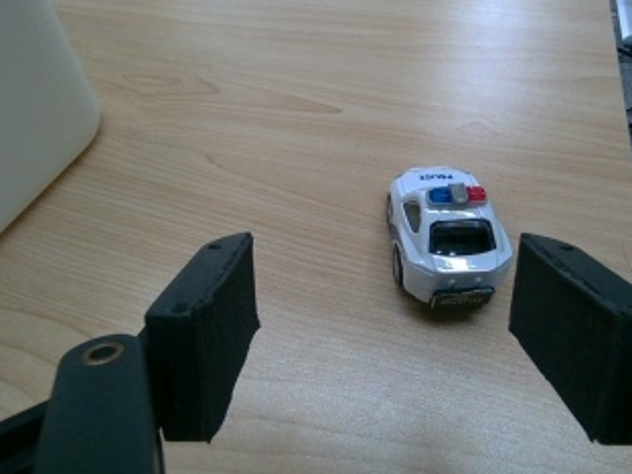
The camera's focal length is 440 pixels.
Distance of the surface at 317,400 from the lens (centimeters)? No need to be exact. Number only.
15

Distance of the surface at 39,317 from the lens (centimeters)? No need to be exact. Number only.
18

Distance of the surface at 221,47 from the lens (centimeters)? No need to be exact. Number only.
28

